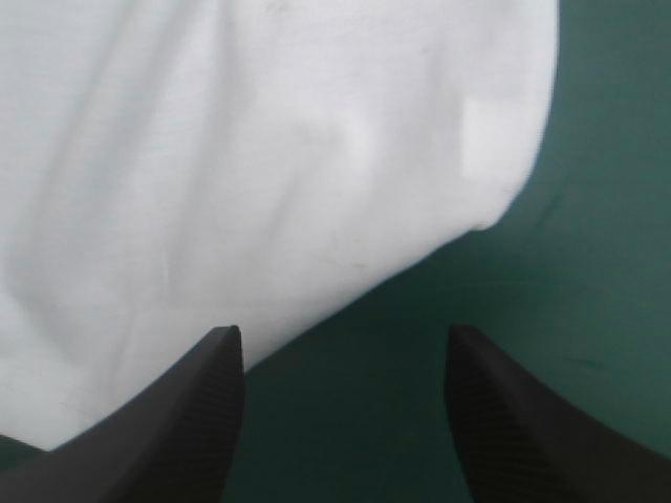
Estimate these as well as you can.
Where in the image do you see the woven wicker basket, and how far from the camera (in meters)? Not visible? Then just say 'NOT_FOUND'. NOT_FOUND
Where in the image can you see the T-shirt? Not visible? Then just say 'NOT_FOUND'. x=261, y=157
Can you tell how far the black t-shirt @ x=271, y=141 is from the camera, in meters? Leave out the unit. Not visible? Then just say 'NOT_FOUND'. NOT_FOUND
